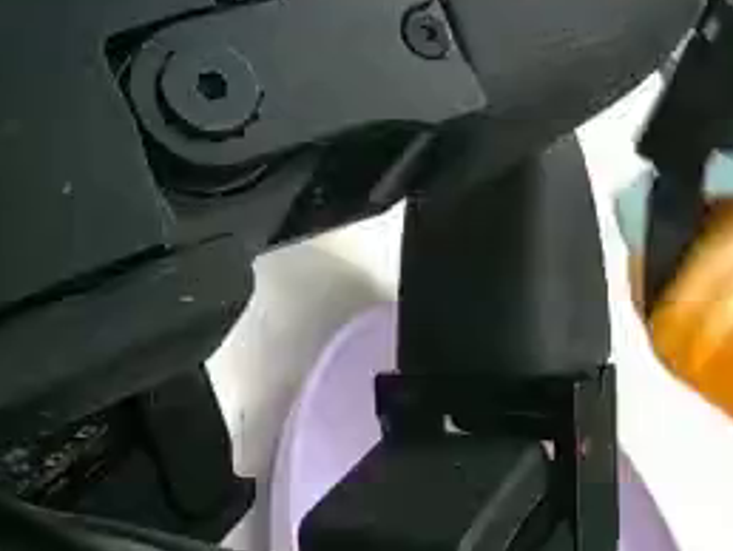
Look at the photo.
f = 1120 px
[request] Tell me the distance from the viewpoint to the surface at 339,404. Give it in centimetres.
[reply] approximately 28.6 cm
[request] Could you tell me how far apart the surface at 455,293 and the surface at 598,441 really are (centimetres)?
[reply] approximately 2.3 cm
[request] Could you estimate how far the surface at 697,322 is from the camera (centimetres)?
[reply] approximately 24.2 cm
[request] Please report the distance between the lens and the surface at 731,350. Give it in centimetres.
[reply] approximately 23.8 cm
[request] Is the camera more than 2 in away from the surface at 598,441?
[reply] yep
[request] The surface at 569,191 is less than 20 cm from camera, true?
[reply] yep
